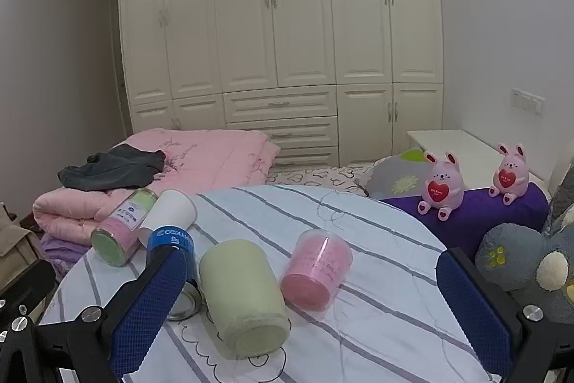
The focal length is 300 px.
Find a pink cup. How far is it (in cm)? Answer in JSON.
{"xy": [321, 258], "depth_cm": 29.3}
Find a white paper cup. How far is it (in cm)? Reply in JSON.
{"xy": [175, 208], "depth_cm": 40.1}
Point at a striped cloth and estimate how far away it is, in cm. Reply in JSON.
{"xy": [381, 377], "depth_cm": 20.2}
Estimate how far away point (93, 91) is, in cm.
264.2
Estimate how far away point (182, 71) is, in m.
1.928
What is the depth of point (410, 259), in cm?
35.0
